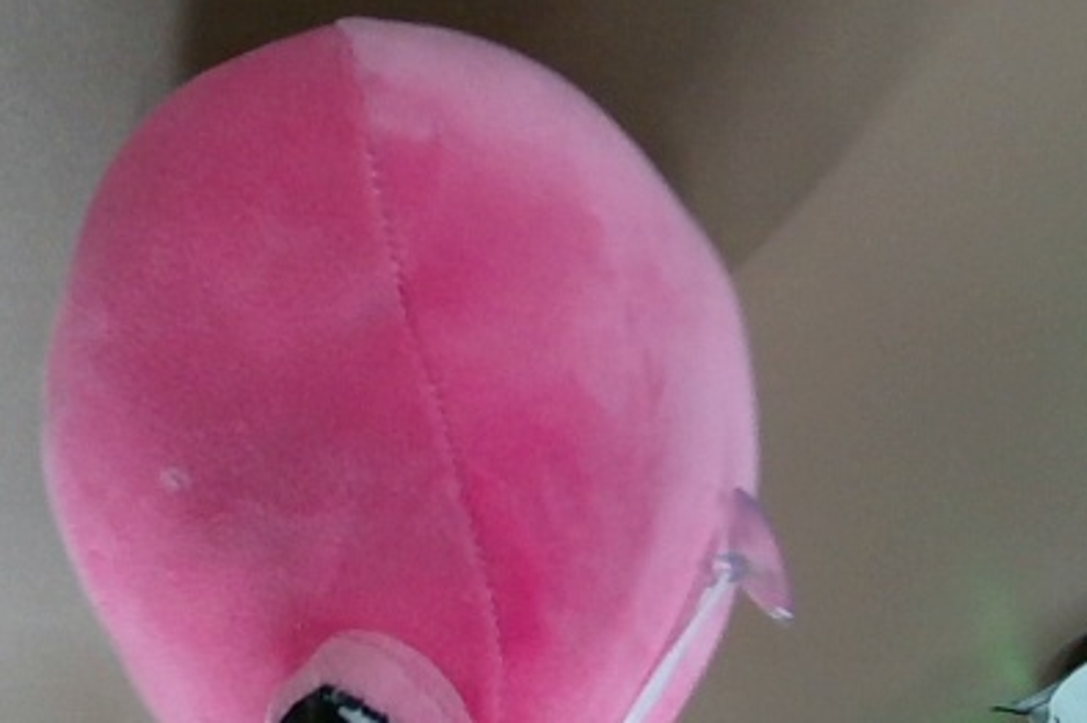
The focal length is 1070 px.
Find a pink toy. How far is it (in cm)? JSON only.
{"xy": [401, 395], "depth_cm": 16.0}
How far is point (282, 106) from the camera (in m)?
0.175
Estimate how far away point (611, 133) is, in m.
0.195
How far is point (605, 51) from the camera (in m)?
0.250
